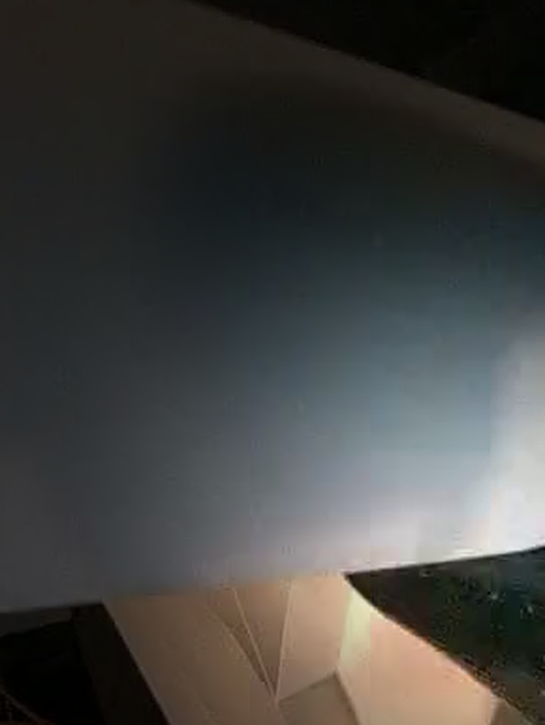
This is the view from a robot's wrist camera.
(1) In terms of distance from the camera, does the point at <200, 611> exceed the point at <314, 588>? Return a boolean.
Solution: true
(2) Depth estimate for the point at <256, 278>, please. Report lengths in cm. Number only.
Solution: 4.8
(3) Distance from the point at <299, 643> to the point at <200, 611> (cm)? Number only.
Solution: 12.3
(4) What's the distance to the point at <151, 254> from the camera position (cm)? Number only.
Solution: 4.6
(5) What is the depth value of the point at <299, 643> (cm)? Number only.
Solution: 33.1
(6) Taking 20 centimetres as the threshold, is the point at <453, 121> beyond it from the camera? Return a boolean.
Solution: false
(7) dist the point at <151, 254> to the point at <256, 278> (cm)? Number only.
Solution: 0.7
